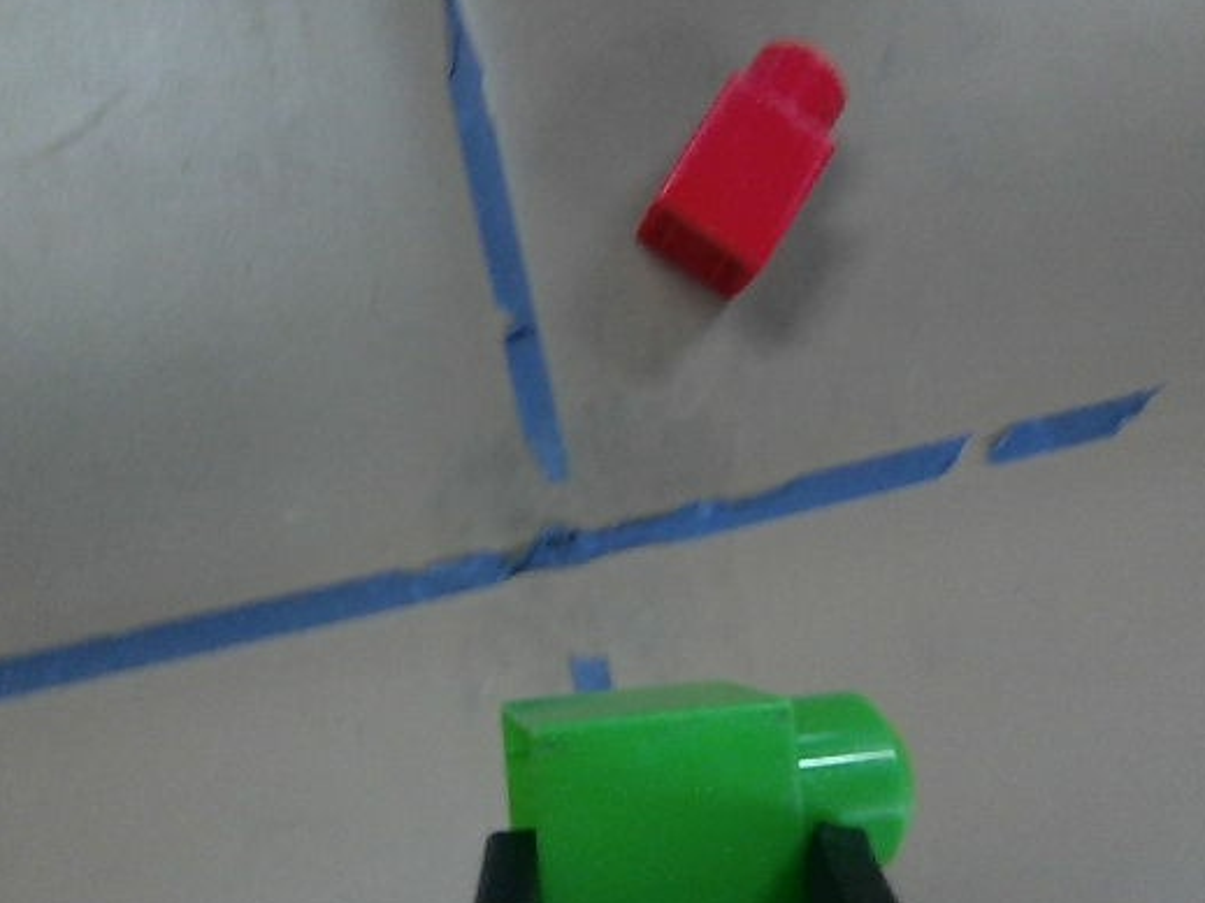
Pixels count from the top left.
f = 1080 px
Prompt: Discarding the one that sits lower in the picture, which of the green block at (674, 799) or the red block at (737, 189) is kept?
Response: the red block

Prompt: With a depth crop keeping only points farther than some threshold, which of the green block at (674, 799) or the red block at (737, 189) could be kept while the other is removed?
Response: the red block

